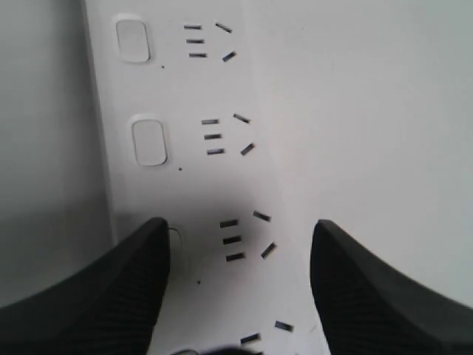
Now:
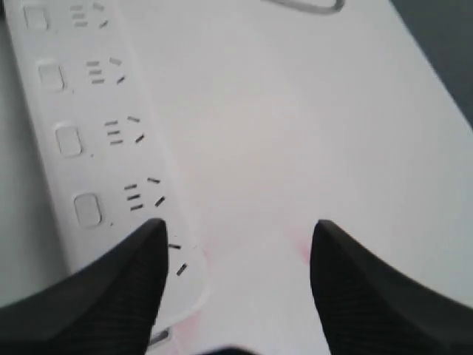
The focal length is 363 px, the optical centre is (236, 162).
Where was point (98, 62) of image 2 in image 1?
[202, 23]
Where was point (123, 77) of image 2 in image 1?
[232, 53]
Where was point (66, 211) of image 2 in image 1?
hidden
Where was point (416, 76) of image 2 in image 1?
out of view
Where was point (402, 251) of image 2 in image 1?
out of view
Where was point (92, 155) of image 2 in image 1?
[180, 169]
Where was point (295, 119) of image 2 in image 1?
[438, 130]
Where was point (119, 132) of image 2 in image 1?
[221, 136]
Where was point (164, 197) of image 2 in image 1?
[274, 245]
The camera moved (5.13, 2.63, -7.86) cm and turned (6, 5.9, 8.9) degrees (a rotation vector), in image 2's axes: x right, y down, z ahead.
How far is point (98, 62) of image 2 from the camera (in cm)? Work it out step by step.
Match in image 1: (202, 23)
Lens distortion: small
With the camera's turn undone = (202, 23) rotated by (-6, -5.9, -8.9) degrees = (148, 73)
Shift in x = 148 - 98 = 50 px
Pixels from centre = 148 - 236 = -88 px
Depth = (focal length · move right - pixels from centre · move ahead) / shift = (363 · 5.13 - (-88) · (-7.86)) / 50 = (1862.19 - 691.68) / 50 = 1170.51 / 50 = 23.4 cm
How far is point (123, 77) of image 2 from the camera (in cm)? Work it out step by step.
Match in image 1: (232, 53)
Lens distortion: small
With the camera's turn undone = (232, 53) rotated by (-6, -5.9, -8.9) degrees = (181, 97)
Shift in x = 181 - 123 = 58 px
Pixels from centre = 181 - 236 = -55 px
Depth = (focal length · move right - pixels from centre · move ahead) / shift = (363 · 5.13 - (-55) · (-7.86)) / 58 = (1862.19 - 432.3) / 58 = 1429.89 / 58 = 24.7 cm
